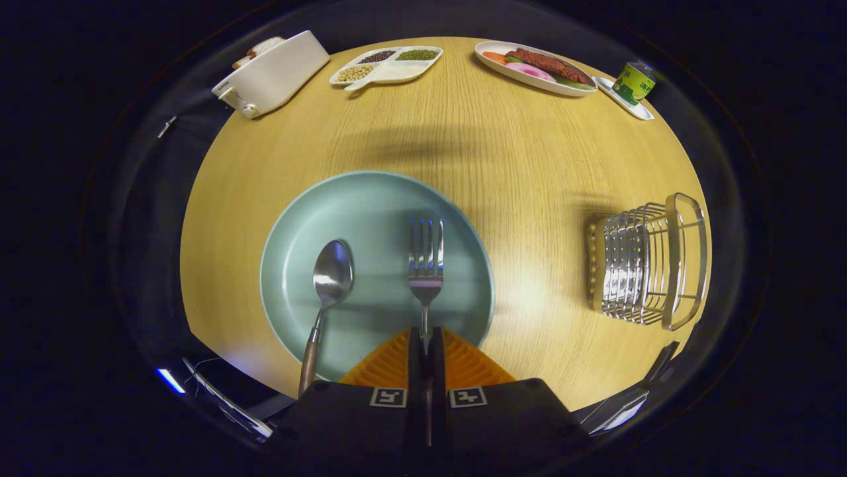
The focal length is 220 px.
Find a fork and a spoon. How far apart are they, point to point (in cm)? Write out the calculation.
Fork: pixel (425, 257), depth ~ 15.9 cm
Spoon: pixel (333, 265), depth ~ 16.9 cm
Offset across the image ~ 7.8 cm
Depth offset = 16.9 - 15.9 = 1.0 cm
Total distance = sqrt(offset across the image**2 + depth offset**2) = sqrt(7.8**2 + 1.0**2) = 7.9 cm
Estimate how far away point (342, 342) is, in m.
0.170
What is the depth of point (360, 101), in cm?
20.9
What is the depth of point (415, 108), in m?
0.198
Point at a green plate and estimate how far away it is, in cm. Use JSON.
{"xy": [357, 207], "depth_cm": 17.8}
